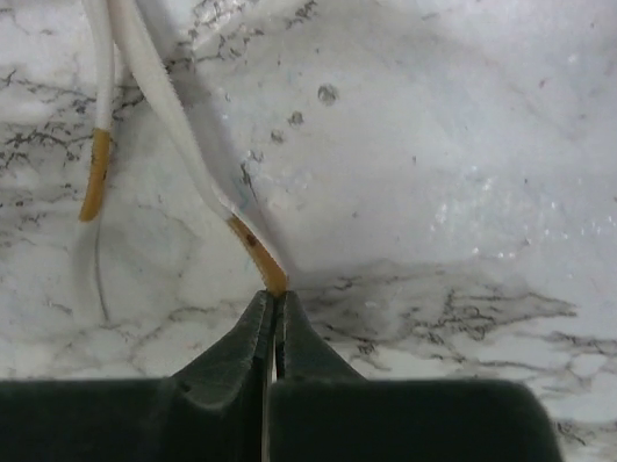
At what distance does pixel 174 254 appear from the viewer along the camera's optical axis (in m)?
0.157

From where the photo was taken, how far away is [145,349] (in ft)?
0.570

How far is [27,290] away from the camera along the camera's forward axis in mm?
172

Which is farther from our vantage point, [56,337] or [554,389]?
[56,337]

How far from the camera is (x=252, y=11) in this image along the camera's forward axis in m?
0.125

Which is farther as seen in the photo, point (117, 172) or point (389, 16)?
point (117, 172)

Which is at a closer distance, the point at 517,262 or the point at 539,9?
the point at 539,9

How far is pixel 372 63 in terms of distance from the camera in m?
0.126

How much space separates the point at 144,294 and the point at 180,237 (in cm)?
2.9

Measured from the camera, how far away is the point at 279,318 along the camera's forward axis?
4.73 inches

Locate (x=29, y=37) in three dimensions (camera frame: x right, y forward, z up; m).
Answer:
(-0.085, 0.137, 0.059)

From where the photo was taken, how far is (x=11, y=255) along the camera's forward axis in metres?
0.167

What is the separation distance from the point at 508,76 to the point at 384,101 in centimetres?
3.3

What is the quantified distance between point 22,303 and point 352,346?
0.130 m

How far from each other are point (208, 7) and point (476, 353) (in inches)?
5.35

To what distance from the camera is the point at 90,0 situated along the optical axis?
0.421ft

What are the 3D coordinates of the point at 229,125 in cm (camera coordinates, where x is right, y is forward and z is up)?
(-2.4, 13.8, 3.2)

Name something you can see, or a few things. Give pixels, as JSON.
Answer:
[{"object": "tie", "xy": [169, 106]}]
